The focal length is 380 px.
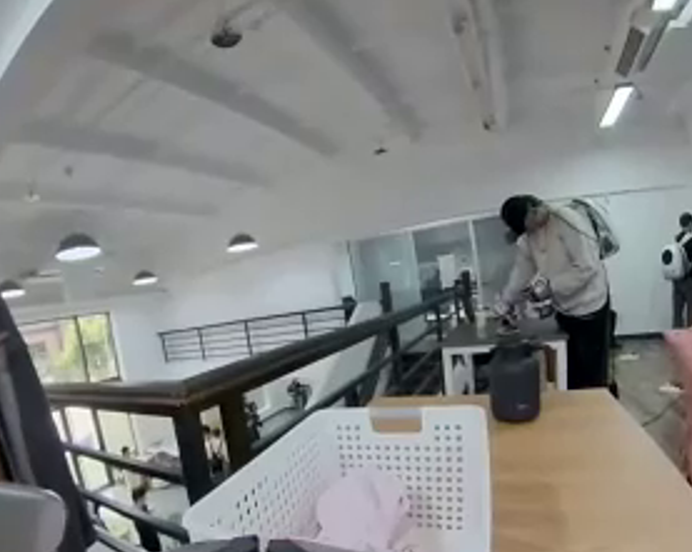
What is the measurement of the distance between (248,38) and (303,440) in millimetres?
3648

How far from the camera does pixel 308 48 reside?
3.508m

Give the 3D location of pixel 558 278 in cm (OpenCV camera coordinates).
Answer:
(127.8, -1.8, 222.5)

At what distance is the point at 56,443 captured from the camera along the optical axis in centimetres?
61.8

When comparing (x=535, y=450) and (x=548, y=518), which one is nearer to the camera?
(x=548, y=518)

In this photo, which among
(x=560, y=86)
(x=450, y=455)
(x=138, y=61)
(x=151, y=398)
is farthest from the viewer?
(x=560, y=86)

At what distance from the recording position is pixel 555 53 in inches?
157.10

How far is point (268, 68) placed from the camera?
3671mm

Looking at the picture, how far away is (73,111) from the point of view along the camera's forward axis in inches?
120.41

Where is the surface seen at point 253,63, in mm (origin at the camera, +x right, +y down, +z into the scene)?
(-825, -2129, 3520)

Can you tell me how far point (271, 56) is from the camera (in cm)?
348.7

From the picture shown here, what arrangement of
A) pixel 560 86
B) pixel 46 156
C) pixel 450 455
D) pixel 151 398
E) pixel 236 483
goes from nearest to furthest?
pixel 236 483, pixel 450 455, pixel 151 398, pixel 46 156, pixel 560 86

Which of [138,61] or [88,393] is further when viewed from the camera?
[138,61]

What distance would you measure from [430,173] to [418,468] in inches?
237.66

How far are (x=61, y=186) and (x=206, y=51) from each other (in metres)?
2.564

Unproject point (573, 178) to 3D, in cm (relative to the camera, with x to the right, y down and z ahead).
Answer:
(338.2, -151.0, 546.2)

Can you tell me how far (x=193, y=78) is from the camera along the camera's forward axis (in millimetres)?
3371

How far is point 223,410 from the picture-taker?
2.625 ft

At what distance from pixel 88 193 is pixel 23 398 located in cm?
474.3

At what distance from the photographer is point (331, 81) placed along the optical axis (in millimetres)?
4156

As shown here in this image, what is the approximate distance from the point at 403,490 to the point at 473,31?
13.412ft

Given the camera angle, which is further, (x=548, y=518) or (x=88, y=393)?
(x=88, y=393)

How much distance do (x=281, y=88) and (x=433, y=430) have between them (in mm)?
4333
